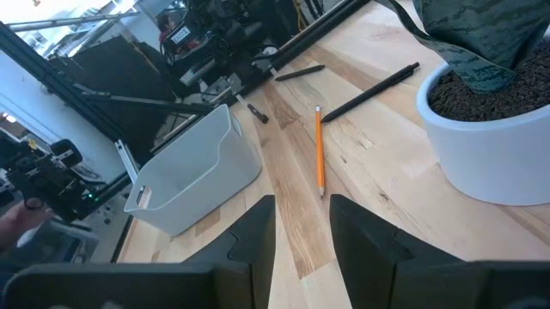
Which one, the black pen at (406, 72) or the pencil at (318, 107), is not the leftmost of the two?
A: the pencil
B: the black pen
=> B: the black pen
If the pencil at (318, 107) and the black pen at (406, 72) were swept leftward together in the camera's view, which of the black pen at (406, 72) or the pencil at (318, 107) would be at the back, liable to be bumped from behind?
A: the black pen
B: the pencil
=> A: the black pen
